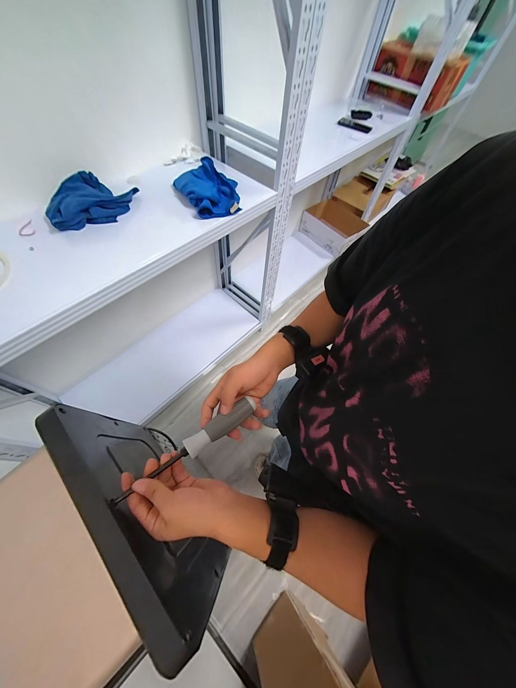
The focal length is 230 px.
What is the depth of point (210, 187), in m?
0.691
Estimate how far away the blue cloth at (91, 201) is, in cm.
67.0
